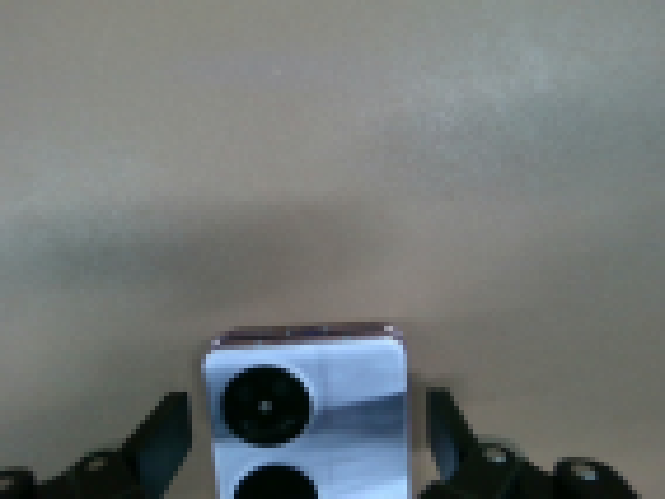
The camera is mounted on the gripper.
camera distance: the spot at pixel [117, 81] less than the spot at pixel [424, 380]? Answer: yes
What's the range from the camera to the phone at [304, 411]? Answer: approx. 141 millimeters
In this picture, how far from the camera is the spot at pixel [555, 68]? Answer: approx. 140 millimeters
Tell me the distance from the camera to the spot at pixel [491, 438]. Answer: approx. 163 millimeters
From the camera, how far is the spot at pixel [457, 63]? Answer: approx. 139 millimeters
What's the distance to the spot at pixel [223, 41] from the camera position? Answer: approx. 136 millimeters
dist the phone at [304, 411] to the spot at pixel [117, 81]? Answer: approx. 131 millimeters
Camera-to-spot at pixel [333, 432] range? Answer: approx. 144 millimeters
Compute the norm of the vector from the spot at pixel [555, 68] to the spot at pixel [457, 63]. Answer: approx. 35 millimeters
